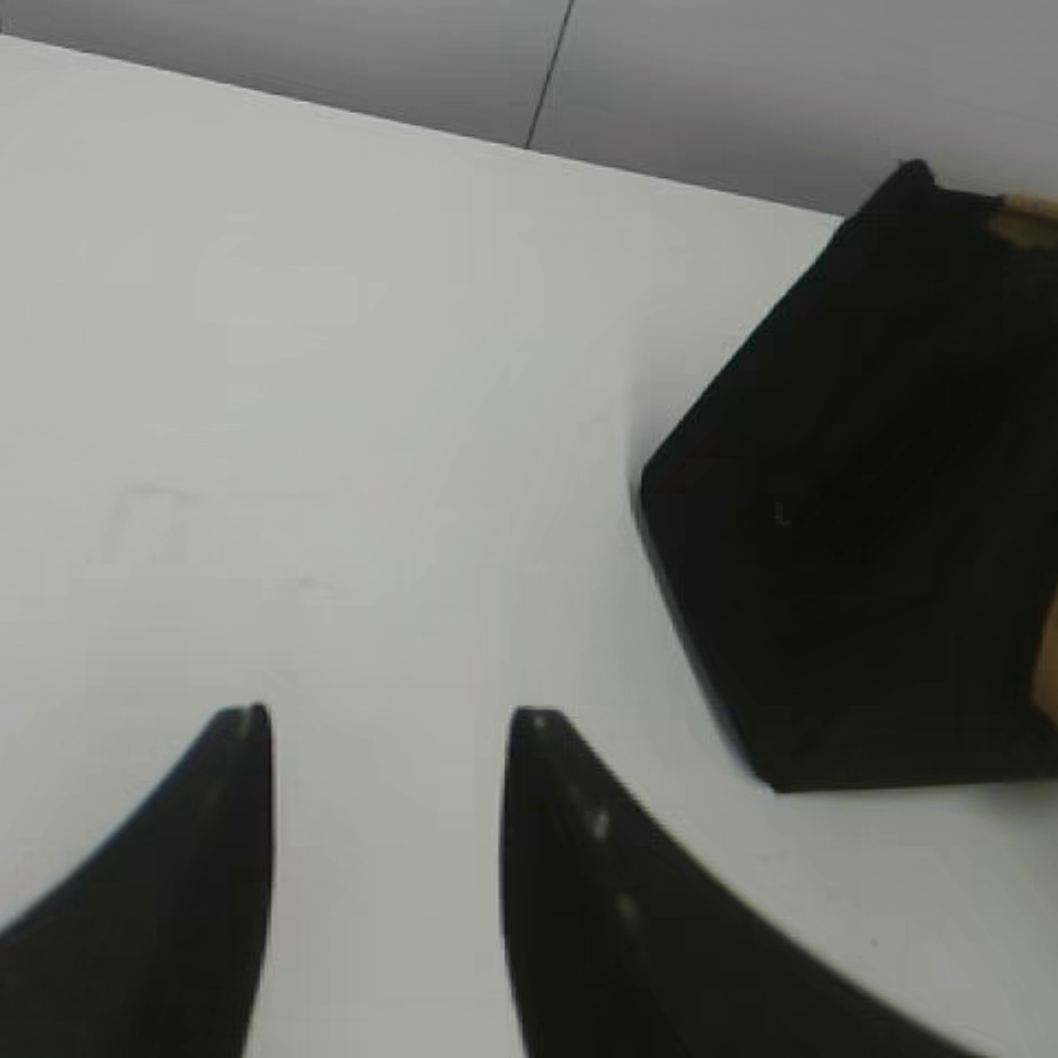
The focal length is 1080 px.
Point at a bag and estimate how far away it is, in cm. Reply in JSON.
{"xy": [856, 501], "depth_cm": 35.0}
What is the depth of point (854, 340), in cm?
35.0
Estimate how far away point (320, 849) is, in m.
0.329
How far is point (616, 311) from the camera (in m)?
0.548
